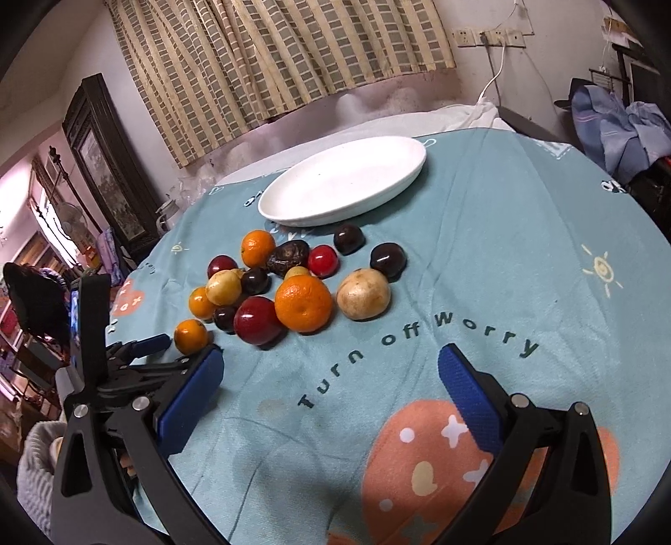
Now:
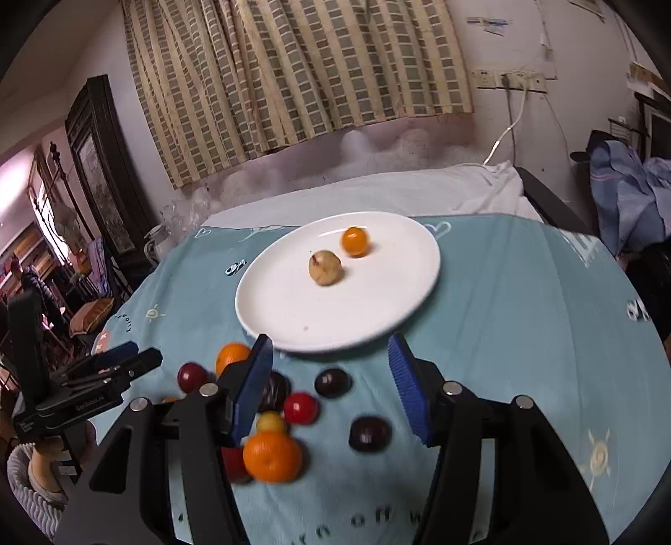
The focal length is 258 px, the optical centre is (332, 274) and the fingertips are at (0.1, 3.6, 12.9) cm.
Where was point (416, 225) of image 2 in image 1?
[405, 139]
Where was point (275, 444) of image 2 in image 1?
[307, 285]
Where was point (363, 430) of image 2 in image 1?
[381, 254]
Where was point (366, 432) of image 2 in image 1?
[385, 255]
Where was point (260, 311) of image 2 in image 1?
[280, 208]
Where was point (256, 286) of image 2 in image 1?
[274, 199]
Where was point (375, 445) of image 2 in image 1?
[394, 269]
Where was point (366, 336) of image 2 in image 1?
[373, 200]
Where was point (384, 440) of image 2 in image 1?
[402, 262]
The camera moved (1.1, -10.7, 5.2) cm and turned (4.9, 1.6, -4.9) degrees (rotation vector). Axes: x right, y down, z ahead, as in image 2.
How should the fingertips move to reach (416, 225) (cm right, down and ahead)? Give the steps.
Same point in image 1: (405, 139)
Lens distortion: too large to triangulate
Estimated depth ~ 32.2 cm
Right of the camera ~ 11.0 cm
Down from the camera ~ -6.3 cm
From the fingertips = (right, down, depth) - fingertips = (11.0, -6.3, 32.2) - (0.1, 3.6, 12.9) = (10.9, -9.9, 19.3) cm
If I closed now, would that point be between the fingertips? no
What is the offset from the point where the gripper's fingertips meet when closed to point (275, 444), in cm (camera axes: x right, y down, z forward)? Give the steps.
Same point in image 1: (307, 285)
Lens distortion: too large to triangulate
Estimated depth ~ 15.2 cm
Right of the camera ~ -4.0 cm
Down from the camera ~ 12.2 cm
From the fingertips = (right, down, depth) - fingertips = (-4.0, 12.2, 15.2) - (0.1, 3.6, 12.9) = (-4.1, 8.6, 2.3) cm
If I closed now, would that point be between the fingertips? no
